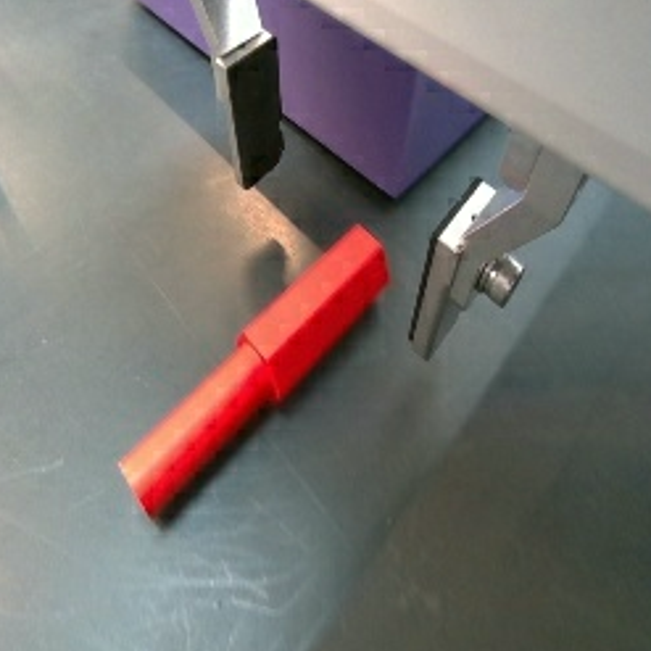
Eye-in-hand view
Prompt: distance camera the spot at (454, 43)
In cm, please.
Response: 6.7 cm

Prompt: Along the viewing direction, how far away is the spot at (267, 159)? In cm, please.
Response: 17.5 cm

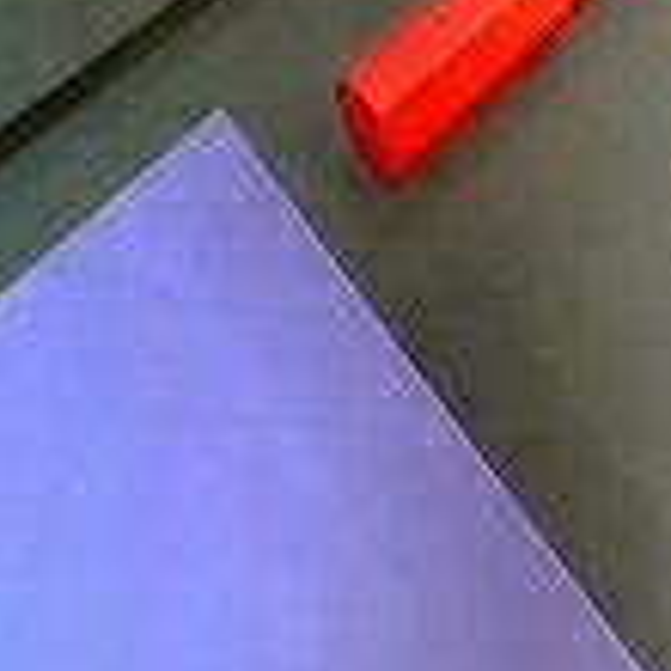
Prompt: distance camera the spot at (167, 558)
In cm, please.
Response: 12.9 cm

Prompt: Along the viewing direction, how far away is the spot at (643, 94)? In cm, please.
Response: 21.6 cm

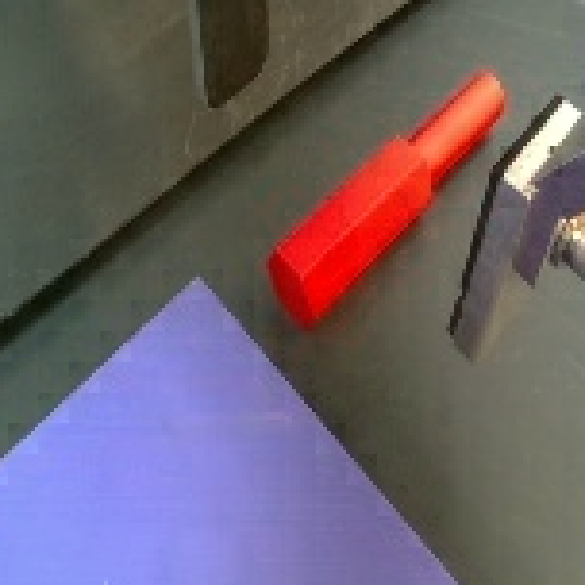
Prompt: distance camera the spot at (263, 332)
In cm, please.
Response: 19.0 cm

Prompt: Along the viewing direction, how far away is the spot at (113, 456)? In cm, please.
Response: 11.1 cm

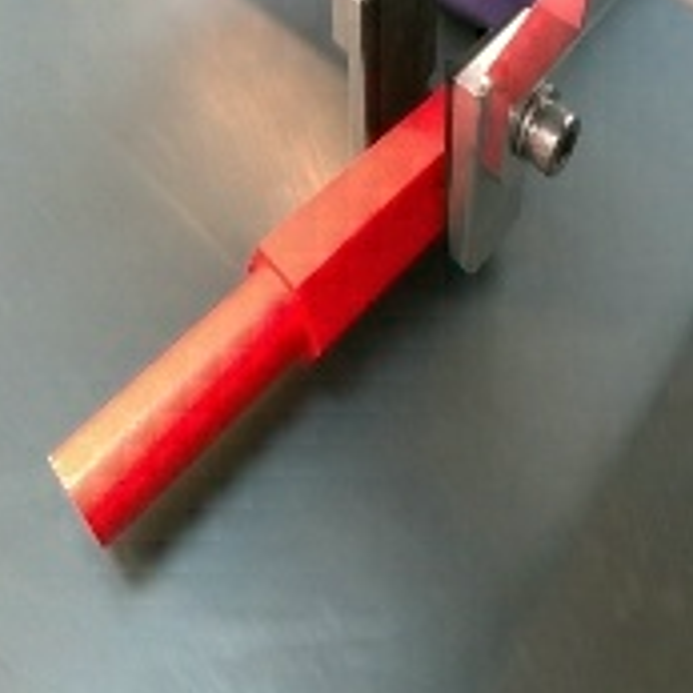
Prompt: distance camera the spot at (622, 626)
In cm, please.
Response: 8.7 cm

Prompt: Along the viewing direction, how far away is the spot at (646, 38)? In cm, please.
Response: 18.7 cm

